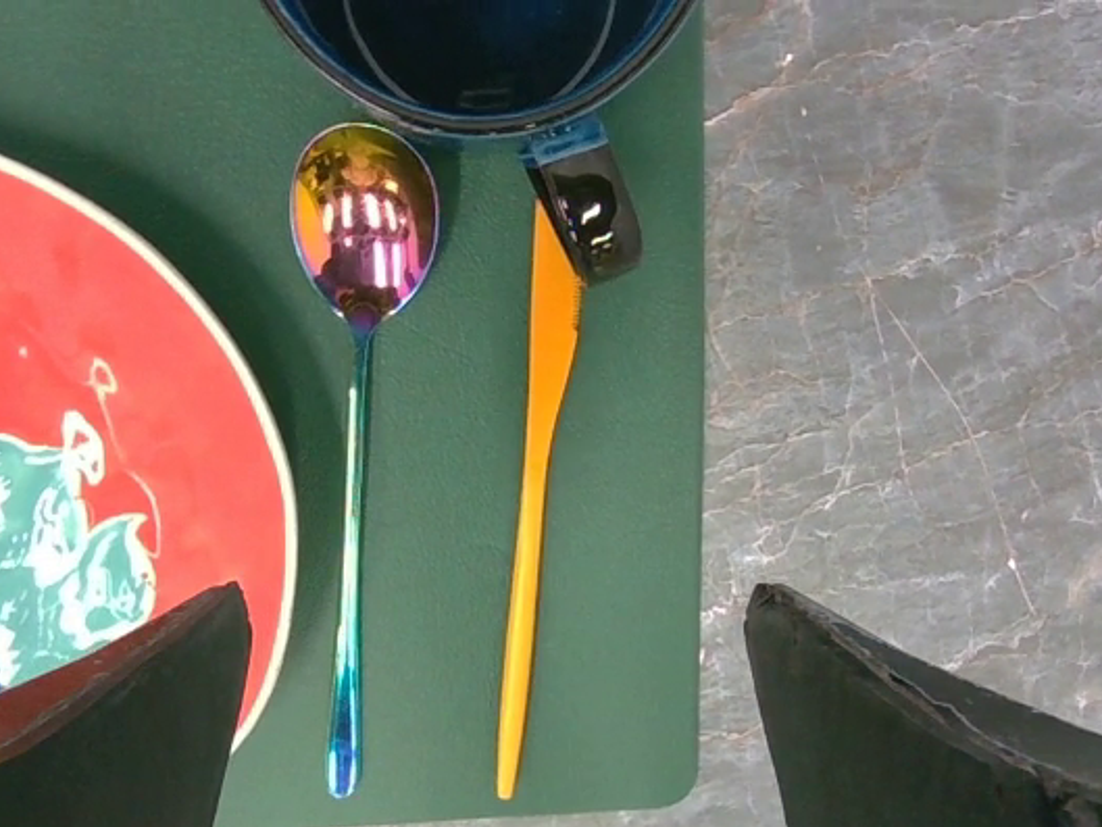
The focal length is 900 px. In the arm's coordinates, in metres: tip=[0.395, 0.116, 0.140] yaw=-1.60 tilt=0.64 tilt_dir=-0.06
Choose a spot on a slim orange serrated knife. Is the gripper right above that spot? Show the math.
Slim orange serrated knife: at (551, 328)
Going straight down, the gripper lands at: (489, 455)
Error right in the image ≈ 0.018 m
Error up in the image ≈ 0.039 m
Image right, in the arm's axes = (cos(yaw), sin(yaw)) = (cos(-1.60), sin(-1.60)) = (-0.029, -1.000)
Image up, in the arm's axes = (-sin(yaw), cos(yaw)) = (1.000, -0.029)
Move = error right × image right + error up × image up = 0.018 × (-0.029, -1.000) + 0.039 × (1.000, -0.029) = (0.038, -0.019) m
New position = tip + move = (0.395, 0.116) + (0.038, -0.019) = (0.433, 0.097) m
Distance to move = √(0.038² + (-0.019)²) = 0.042 m
Lined up (within 0.02 m)? 0.042 ≥ 0.02, so no
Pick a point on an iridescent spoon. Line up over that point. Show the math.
Iridescent spoon: at (365, 188)
Going straight down, the gripper lands at: (489, 455)
Error right in the image ≈ -0.031 m
Error up in the image ≈ 0.074 m
Image right, in the arm's axes = (cos(yaw), sin(yaw)) = (cos(-1.60), sin(-1.60)) = (-0.029, -1.000)
Image up, in the arm's axes = (-sin(yaw), cos(yaw)) = (1.000, -0.029)
Move = error right × image right + error up × image up = -0.031 × (-0.029, -1.000) + 0.074 × (1.000, -0.029) = (0.075, 0.029) m
New position = tip + move = (0.395, 0.116) + (0.075, 0.029) = (0.470, 0.145) m
Distance to move = √(0.075² + 0.029²) = 0.080 m
Lined up already (within 0.02 m)? 0.080 ≥ 0.02, so no
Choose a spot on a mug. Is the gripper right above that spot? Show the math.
Mug: at (457, 67)
Going straight down, the gripper lands at: (489, 455)
Error right in the image ≈ -0.009 m
Error up in the image ≈ 0.108 m
Image right, in the arm's axes = (cos(yaw), sin(yaw)) = (cos(-1.60), sin(-1.60)) = (-0.029, -1.000)
Image up, in the arm's axes = (-sin(yaw), cos(yaw)) = (1.000, -0.029)
Move = error right × image right + error up × image up = -0.009 × (-0.029, -1.000) + 0.108 × (1.000, -0.029) = (0.108, 0.006) m
New position = tip + move = (0.395, 0.116) + (0.108, 0.006) = (0.503, 0.122) m
Distance to move = √(0.108² + 0.006²) = 0.108 m
Lined up (within 0.02 m)? 0.108 ≥ 0.02, so no
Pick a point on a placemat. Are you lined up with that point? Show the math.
Placemat: at (157, 103)
Going straight down, the gripper lands at: (489, 455)
Error right in the image ≈ -0.091 m
Error up in the image ≈ 0.099 m
Image right, in the arm's axes = (cos(yaw), sin(yaw)) = (cos(-1.60), sin(-1.60)) = (-0.029, -1.000)
Image up, in the arm's axes = (-sin(yaw), cos(yaw)) = (1.000, -0.029)
Move = error right × image right + error up × image up = -0.091 × (-0.029, -1.000) + 0.099 × (1.000, -0.029) = (0.102, 0.088) m
New position = tip + move = (0.395, 0.116) + (0.102, 0.088) = (0.497, 0.204) m
Distance to move = √(0.102² + 0.088²) = 0.135 m
Lined up (within 0.02 m)? 0.135 ≥ 0.02, so no
